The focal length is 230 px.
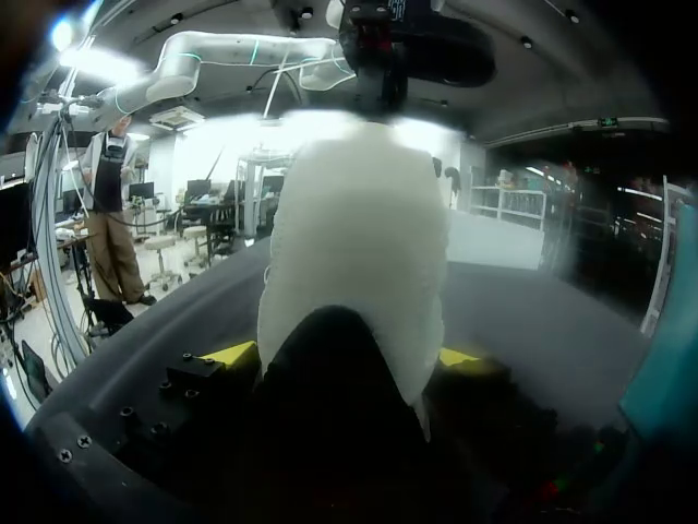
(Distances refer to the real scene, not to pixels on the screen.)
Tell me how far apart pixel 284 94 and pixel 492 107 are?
425.6 centimetres

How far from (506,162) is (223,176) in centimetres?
630.2

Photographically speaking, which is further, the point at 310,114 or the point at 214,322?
the point at 310,114

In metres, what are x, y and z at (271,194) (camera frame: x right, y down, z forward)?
(-1.314, -1.306, 4.043)

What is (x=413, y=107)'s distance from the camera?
4018 mm

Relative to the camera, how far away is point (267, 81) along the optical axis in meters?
3.351

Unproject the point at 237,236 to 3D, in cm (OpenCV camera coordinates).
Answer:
(-95.1, -25.9, 195.0)

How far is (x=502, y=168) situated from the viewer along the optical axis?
155.21 inches

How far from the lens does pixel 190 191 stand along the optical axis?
3893 mm

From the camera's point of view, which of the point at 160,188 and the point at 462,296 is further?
the point at 160,188

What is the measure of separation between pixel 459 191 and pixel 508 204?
1.448m

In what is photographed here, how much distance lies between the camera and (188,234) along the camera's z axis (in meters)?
2.308

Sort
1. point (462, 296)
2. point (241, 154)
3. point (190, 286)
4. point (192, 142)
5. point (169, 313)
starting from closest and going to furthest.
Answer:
point (169, 313), point (190, 286), point (462, 296), point (241, 154), point (192, 142)

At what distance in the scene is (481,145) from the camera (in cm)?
412.0

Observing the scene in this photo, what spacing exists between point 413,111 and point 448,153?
120.0 centimetres

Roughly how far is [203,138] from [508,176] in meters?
6.264

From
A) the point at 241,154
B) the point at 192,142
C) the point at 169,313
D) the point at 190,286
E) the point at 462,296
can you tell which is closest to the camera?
the point at 169,313

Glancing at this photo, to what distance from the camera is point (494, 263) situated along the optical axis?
1.346 ft

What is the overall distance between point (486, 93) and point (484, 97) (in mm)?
177

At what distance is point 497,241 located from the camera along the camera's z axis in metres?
0.396

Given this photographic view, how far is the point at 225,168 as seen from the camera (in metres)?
4.183

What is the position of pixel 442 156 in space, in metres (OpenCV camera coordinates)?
(2.211, -2.362, 4.299)

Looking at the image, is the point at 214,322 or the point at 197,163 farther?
the point at 197,163
